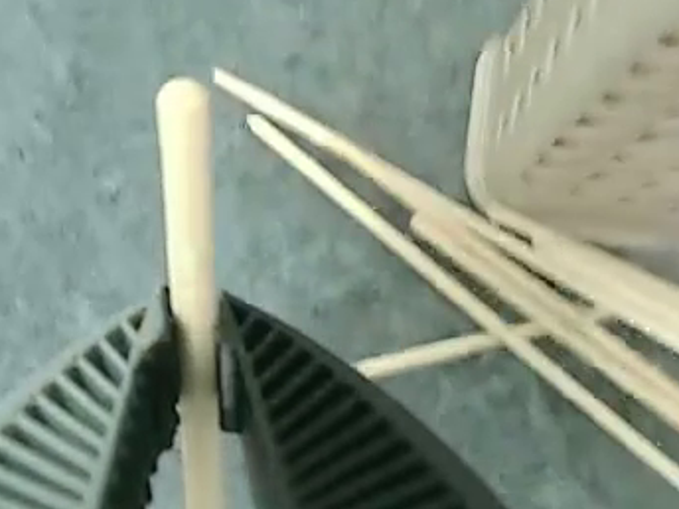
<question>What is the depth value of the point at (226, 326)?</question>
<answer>roughly 126 millimetres</answer>
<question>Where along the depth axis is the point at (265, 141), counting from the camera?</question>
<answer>roughly 308 millimetres</answer>
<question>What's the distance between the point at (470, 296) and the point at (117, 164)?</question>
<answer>roughly 130 millimetres</answer>
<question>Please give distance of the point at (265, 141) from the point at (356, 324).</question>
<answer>roughly 71 millimetres</answer>
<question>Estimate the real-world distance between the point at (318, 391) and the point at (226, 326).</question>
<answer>roughly 21 millimetres</answer>
